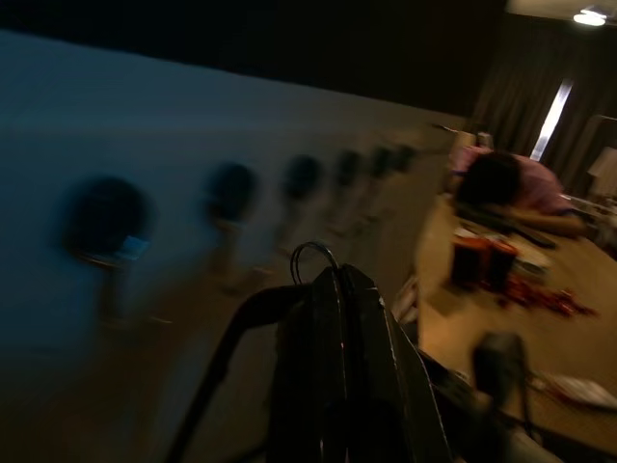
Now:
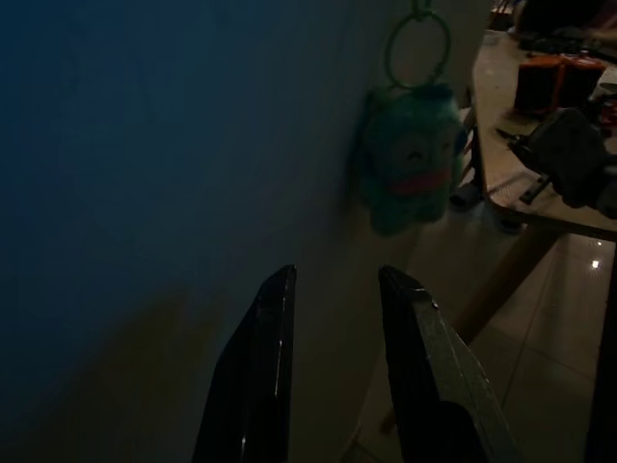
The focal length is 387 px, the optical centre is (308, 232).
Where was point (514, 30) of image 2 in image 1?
[452, 197]
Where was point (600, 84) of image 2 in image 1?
[516, 262]
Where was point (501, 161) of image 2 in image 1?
[435, 333]
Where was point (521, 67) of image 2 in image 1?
[454, 244]
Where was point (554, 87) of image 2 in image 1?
[481, 265]
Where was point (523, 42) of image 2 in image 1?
[459, 212]
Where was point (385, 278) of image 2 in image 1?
on the gripper
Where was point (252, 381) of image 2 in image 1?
on the gripper
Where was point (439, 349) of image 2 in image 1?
on the gripper
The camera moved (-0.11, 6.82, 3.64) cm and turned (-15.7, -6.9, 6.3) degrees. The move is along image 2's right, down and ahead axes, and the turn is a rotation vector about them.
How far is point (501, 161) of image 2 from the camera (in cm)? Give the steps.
Same point in image 1: (435, 333)
Lens distortion: small
Corrected for the turn = (435, 333) rotated by (15.7, 6.9, -6.3) degrees = (489, 210)
Disparity in y = 210 - 161 = 49 px
Pixels from centre = 210 - 232 = -22 px
Depth = (focal length * move down - pixels from centre * move ahead) / disparity = (387 * 6.82 - (-22) * 3.64) / 49 = (2639.34 - (-80.08)) / 49 = 2719.42 / 49 = 55.5 cm
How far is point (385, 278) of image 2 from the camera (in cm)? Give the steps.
Same point in image 1: it moves with the camera, so can't triangulate
Depth by eye ≈ 10.2 cm
